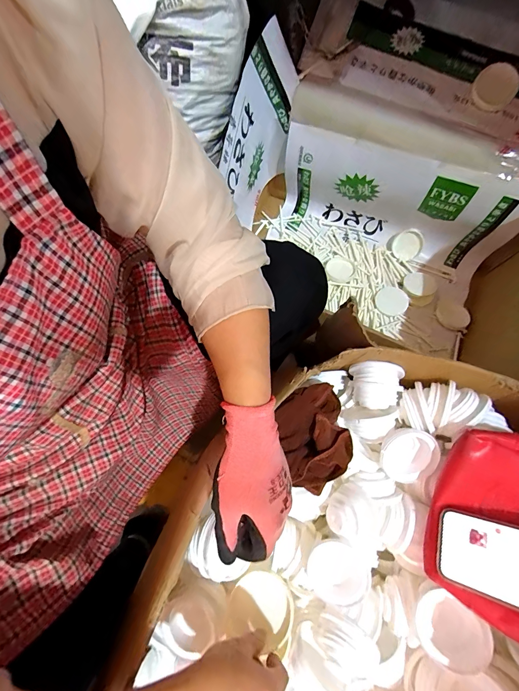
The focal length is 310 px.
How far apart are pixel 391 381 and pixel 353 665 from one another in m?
0.332

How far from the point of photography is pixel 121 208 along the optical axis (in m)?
0.242

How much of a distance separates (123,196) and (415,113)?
0.675 meters

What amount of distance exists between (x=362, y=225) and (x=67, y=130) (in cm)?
84.4

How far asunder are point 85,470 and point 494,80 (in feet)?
3.167

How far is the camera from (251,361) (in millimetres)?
281

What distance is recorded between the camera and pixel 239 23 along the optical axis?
1.537 feet

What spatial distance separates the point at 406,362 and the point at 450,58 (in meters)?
0.634

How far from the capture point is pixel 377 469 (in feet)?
1.372

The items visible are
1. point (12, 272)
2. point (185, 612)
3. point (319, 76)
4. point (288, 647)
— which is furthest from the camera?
point (319, 76)

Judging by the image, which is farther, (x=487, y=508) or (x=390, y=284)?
(x=390, y=284)

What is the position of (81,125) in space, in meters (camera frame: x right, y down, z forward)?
(-0.102, -0.126, 0.176)

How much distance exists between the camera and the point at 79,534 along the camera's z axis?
0.388 metres

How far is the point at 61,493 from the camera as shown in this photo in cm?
36.0

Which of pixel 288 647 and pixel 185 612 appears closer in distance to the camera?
pixel 288 647

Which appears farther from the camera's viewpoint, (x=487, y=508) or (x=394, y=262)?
(x=394, y=262)

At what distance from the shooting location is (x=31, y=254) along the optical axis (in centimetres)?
19.6

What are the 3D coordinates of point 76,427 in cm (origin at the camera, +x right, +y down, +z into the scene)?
(-20.9, 9.4, 35.2)

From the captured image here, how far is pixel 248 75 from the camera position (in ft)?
1.828

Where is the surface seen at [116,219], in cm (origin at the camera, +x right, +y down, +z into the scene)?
(-11.7, -10.3, 25.1)

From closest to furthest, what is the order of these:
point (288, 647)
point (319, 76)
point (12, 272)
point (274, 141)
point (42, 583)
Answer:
point (12, 272) → point (42, 583) → point (288, 647) → point (319, 76) → point (274, 141)

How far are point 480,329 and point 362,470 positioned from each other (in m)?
0.839

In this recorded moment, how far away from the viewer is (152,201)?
9.59 inches
